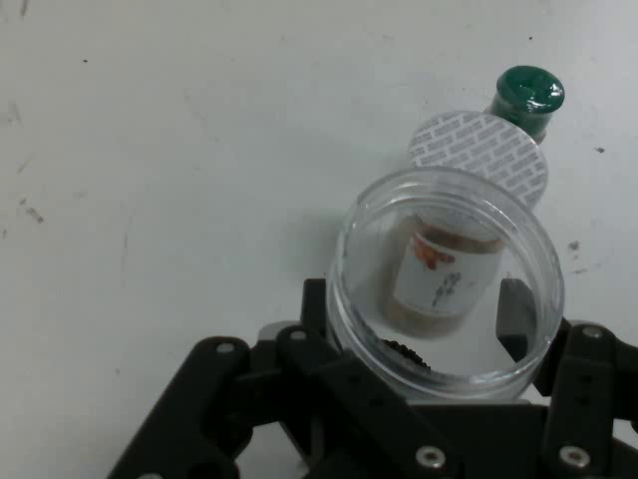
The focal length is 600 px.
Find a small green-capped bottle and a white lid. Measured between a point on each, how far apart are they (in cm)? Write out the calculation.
Small green-capped bottle: at (528, 92), depth: about 32.1 cm
White lid: at (478, 150), depth: about 27.2 cm
Gap in the image plane: about 5.4 cm
Depth gap = 32.1 - 27.2 = 4.9 cm
Total distance = sqrt(gap in the image plane^2 + depth gap^2) = sqrt(5.4^2 + 4.9^2) = 7.3 cm
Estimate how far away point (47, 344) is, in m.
0.331
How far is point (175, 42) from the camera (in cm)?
48.4
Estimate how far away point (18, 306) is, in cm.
34.3
